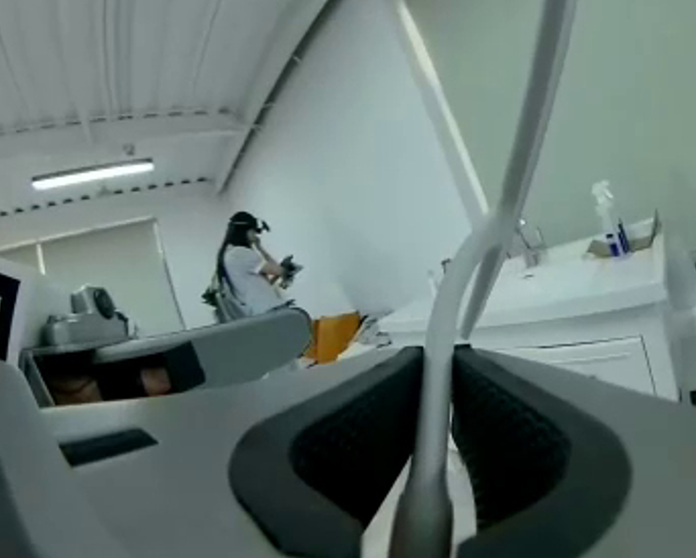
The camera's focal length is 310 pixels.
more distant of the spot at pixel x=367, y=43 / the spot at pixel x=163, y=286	spot at pixel x=163, y=286
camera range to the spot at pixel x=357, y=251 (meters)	2.15
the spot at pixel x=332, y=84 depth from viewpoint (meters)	1.83
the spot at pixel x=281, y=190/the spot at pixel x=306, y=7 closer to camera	spot at pixel x=306, y=7
